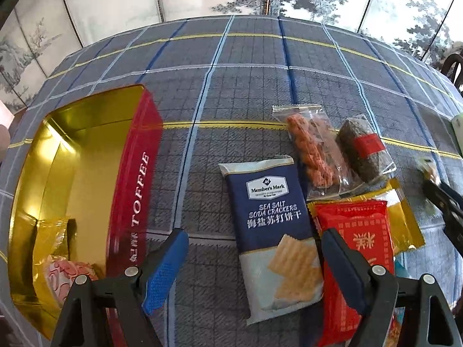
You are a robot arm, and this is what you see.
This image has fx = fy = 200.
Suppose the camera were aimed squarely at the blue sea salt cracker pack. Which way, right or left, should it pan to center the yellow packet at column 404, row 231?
right
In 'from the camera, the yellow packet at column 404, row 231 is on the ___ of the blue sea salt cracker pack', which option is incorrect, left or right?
left
